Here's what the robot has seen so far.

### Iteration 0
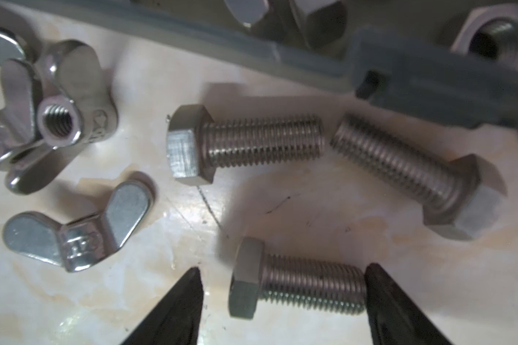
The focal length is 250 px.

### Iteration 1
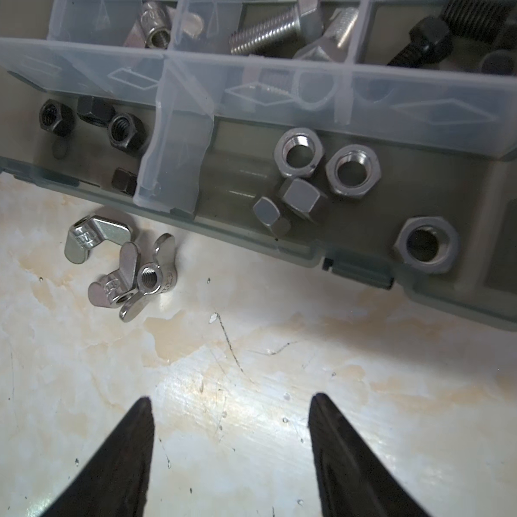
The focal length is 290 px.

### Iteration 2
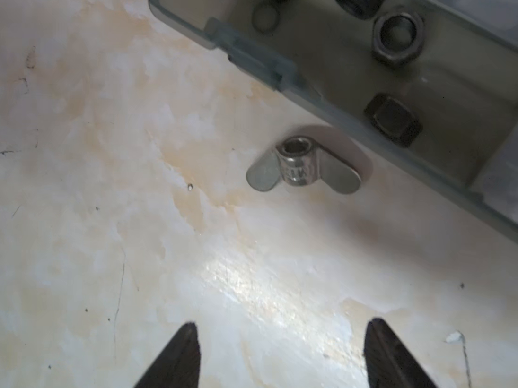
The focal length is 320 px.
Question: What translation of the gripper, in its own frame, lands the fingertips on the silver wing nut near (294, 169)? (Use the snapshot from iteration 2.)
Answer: The fingertips need to go 3 mm right, 23 mm up and 62 mm forward.

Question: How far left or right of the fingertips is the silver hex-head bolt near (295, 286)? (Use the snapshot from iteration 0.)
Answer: About 3 mm right.

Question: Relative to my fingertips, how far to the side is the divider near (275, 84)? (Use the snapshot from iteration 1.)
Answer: About 16 mm right.

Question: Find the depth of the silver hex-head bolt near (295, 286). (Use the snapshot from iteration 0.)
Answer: Roughly 90 mm from the viewpoint.

